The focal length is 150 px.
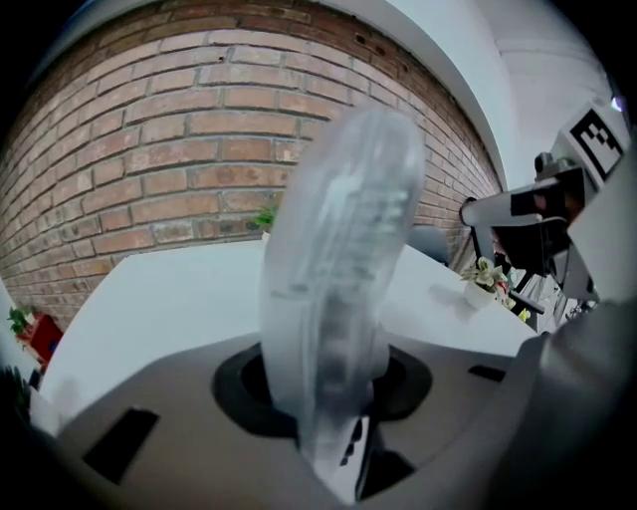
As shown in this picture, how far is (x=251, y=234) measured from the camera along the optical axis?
0.35 metres

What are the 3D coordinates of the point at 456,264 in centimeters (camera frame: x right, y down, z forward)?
(139.5, 10.6, 121.0)

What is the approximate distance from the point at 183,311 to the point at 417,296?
0.36m

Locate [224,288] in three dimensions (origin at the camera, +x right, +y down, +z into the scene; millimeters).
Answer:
(-145, 53, 206)

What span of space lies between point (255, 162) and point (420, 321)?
1.387 ft

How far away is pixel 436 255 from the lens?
0.59 m

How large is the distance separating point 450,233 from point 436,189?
1.549ft

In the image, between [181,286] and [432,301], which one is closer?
[181,286]

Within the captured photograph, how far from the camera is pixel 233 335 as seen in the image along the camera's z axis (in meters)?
0.14

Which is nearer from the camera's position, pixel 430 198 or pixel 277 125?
pixel 277 125

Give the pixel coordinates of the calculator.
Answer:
(336, 268)

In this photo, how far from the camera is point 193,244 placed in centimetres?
30.1

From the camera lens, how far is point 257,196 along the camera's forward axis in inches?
12.57

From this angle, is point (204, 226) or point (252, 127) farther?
point (204, 226)

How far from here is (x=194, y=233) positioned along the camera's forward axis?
0.29 m

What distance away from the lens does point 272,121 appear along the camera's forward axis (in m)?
0.25

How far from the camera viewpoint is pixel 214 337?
136 millimetres

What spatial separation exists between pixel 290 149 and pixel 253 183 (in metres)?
0.11
